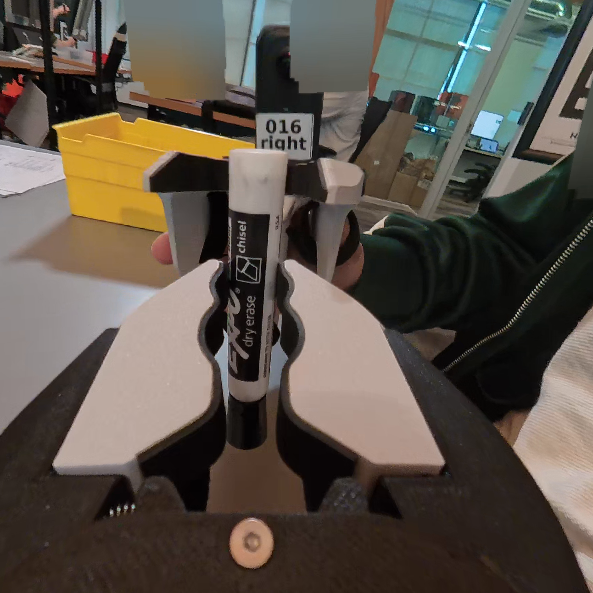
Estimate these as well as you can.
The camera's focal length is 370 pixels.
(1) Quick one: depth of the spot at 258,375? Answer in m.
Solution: 0.143 m
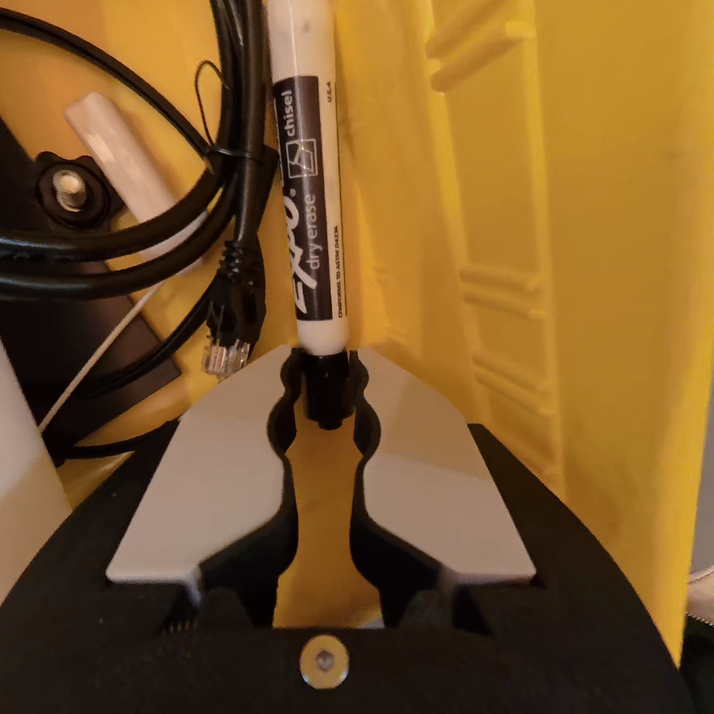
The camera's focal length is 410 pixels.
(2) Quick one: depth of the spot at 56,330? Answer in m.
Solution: 0.118 m
